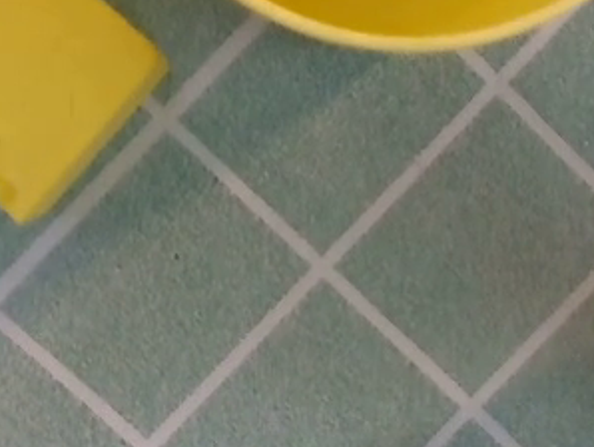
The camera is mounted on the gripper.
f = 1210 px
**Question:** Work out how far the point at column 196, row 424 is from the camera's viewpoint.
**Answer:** That's 0.23 meters.

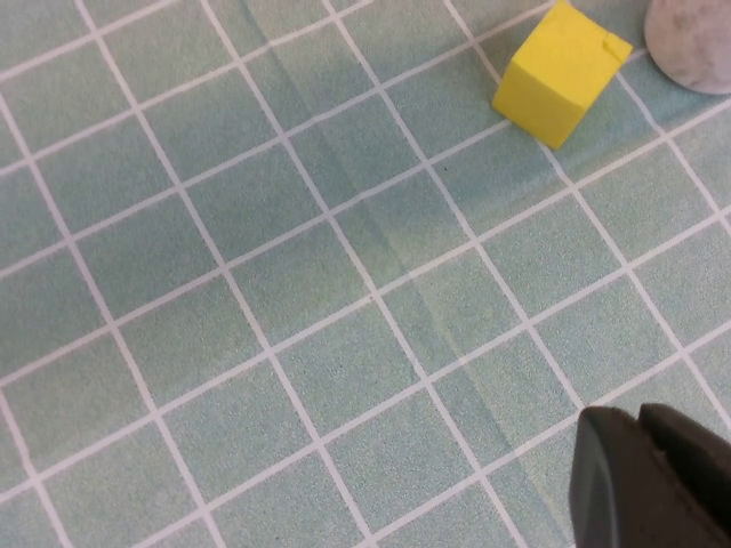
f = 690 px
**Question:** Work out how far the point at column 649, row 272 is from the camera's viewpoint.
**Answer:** That's 0.29 meters.

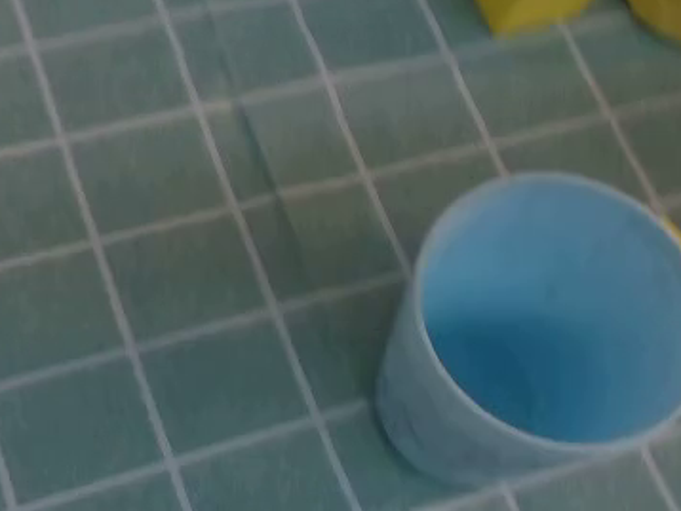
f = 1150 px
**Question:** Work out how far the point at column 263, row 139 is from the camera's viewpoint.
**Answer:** That's 0.40 meters.

